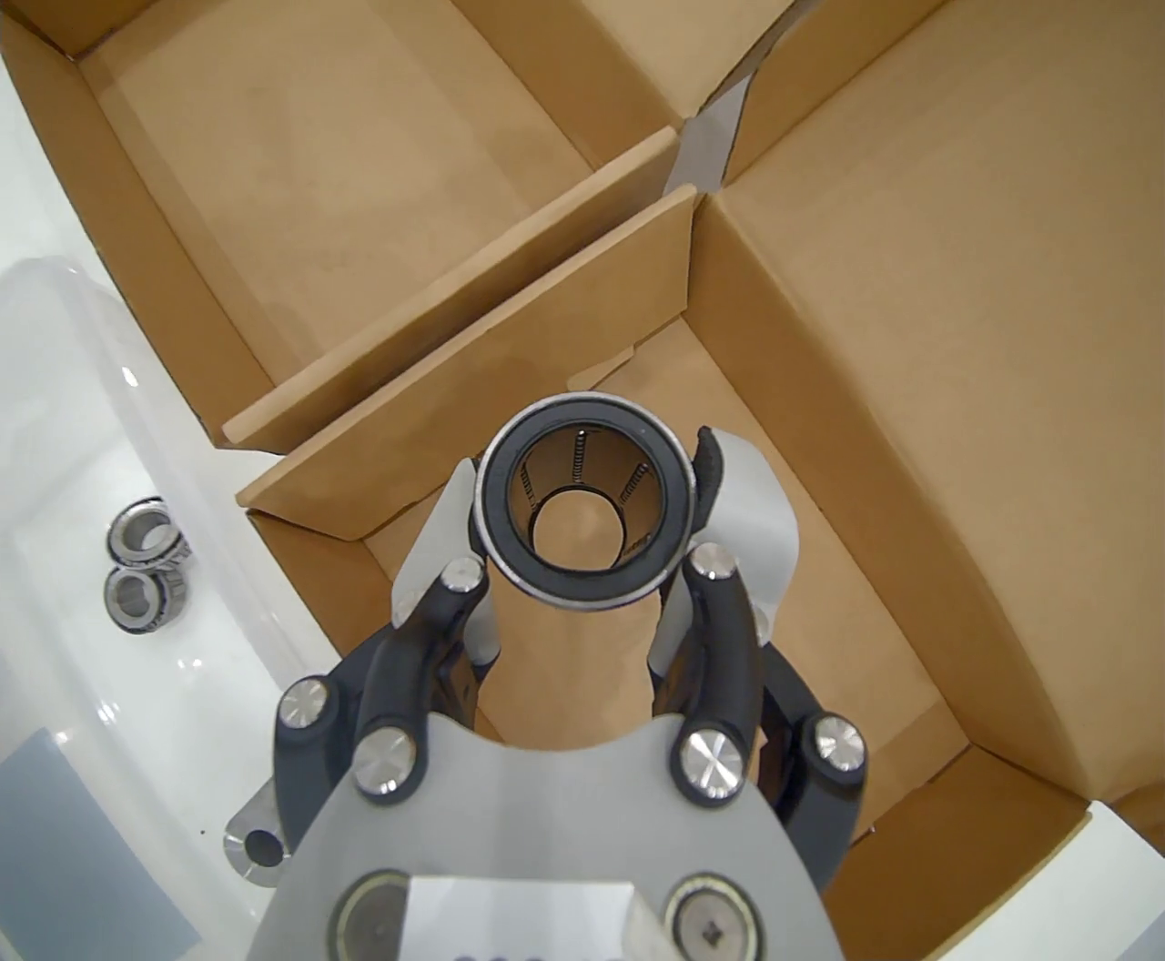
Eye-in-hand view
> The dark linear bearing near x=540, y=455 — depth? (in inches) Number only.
4.3
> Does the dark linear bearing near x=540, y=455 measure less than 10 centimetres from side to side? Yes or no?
Yes
